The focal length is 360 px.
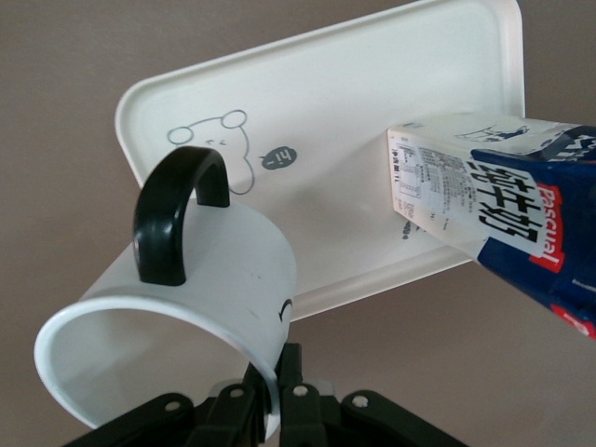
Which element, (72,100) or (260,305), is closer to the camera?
(260,305)

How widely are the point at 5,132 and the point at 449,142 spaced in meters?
0.297

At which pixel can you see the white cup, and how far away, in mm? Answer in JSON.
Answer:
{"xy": [186, 278], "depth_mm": 118}

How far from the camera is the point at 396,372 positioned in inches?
14.99

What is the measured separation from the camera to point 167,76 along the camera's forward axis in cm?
24.8

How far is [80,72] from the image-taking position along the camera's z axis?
0.794ft

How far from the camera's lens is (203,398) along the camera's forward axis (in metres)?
0.177

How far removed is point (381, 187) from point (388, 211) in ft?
0.077

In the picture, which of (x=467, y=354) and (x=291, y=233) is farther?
(x=467, y=354)

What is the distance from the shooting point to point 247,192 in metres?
0.287

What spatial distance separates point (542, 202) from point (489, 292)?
0.228 metres

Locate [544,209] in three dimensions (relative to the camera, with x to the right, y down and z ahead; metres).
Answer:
(0.114, -0.009, 0.168)

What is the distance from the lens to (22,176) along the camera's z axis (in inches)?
10.16

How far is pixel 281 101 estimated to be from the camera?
0.879 ft

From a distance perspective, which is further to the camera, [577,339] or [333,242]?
[577,339]

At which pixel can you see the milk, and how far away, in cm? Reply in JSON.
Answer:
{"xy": [504, 214], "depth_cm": 19.5}

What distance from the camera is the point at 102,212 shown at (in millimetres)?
276

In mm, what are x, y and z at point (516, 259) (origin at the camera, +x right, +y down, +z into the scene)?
(114, 17, 190)

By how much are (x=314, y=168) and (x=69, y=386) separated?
0.694ft

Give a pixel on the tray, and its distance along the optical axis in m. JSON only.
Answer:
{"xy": [372, 112], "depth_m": 0.282}
